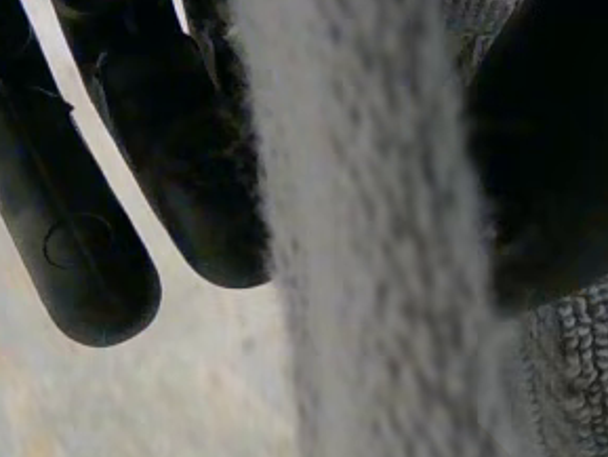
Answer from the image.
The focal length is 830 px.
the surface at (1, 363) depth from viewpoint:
24 in
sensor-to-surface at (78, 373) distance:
24 in
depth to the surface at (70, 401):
24 in
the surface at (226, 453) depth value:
24 in
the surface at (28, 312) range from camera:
24 in
